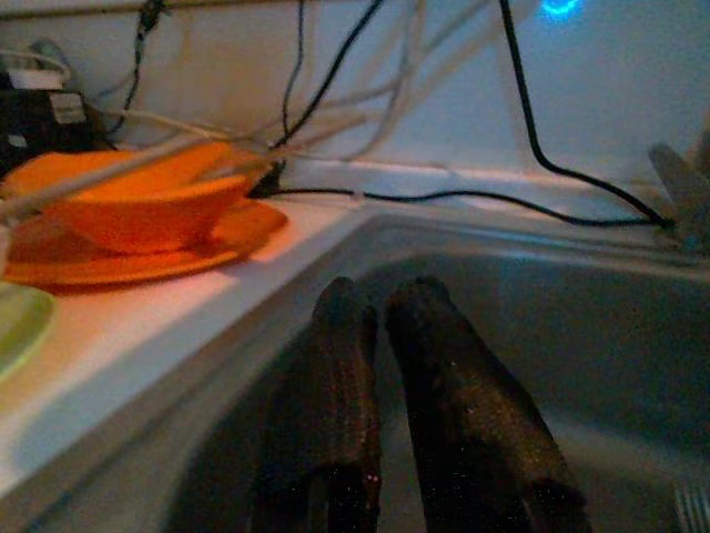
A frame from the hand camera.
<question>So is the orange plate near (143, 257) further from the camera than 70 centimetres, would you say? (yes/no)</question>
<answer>no</answer>
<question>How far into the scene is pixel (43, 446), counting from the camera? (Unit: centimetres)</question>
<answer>approx. 16.5 centimetres</answer>
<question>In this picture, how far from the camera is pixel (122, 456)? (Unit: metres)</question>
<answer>approx. 0.160 metres</answer>
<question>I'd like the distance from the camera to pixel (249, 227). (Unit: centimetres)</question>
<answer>approx. 36.1 centimetres</answer>
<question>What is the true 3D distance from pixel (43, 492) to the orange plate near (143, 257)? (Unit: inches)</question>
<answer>approx. 7.8 inches</answer>
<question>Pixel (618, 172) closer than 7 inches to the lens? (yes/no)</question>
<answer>no</answer>
